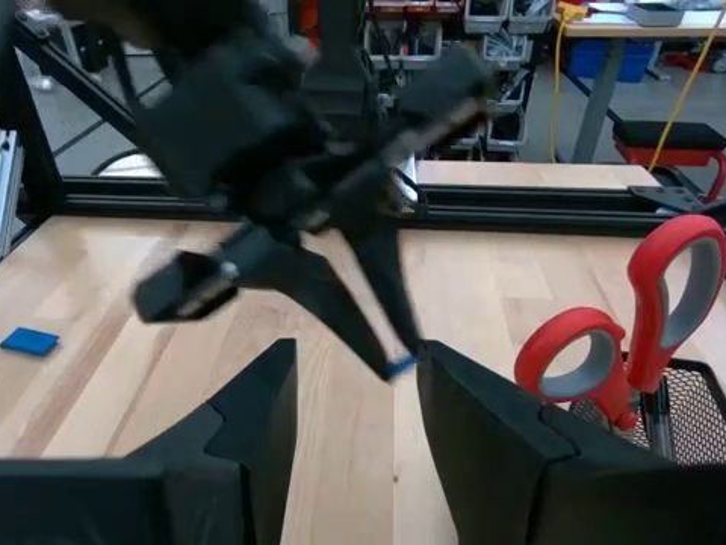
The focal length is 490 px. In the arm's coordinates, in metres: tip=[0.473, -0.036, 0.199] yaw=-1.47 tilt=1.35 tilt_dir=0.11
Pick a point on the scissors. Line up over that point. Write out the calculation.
Scissors: at (605, 377)
Going straight down, the gripper lands: below the picture
Error right in the picture: about 0.100 m
Error up in the picture: about 0.051 m
Picture right, in the arm's axes = (cos(yaw), sin(yaw)) = (cos(-1.47), sin(-1.47)) = (0.101, -0.995)
Picture up, in the arm's axes = (-sin(yaw), cos(yaw)) = (0.995, 0.101)
Move = error right * picture right + error up * picture up = 0.100 * (0.101, -0.995) + 0.051 * (0.995, 0.101) = (0.061, -0.094) m
Target = tip + move = (0.473, -0.036) + (0.061, -0.094) = (0.534, -0.130) m
Length of the move = sqrt(0.061^2 + (-0.094)^2) = 0.112 m
Lined up before moving (within 0.02 m)? 0.112 >= 0.02, so no
